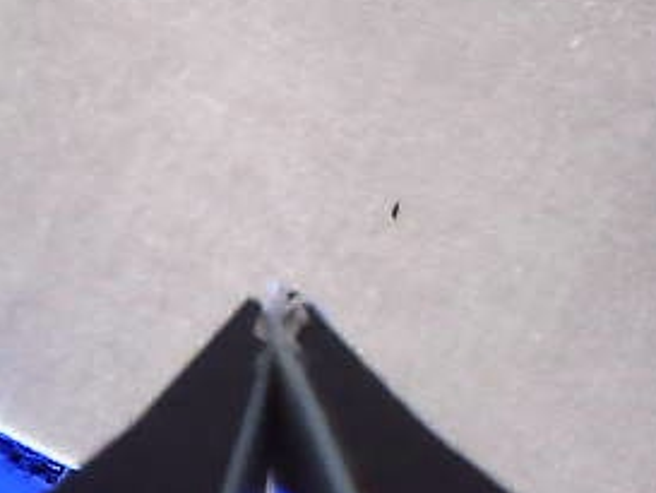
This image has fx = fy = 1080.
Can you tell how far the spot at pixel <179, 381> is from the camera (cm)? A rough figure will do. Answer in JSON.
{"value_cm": 11}
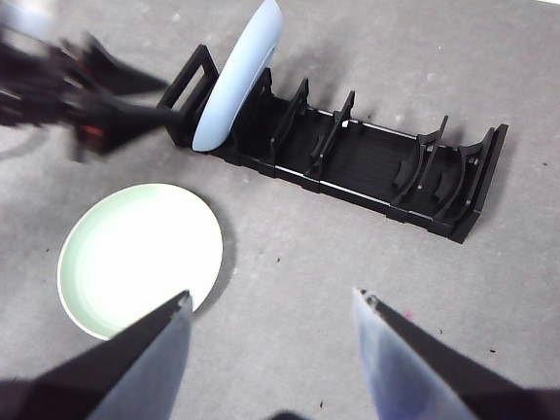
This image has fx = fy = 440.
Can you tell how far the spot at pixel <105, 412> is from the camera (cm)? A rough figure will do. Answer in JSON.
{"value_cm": 7}
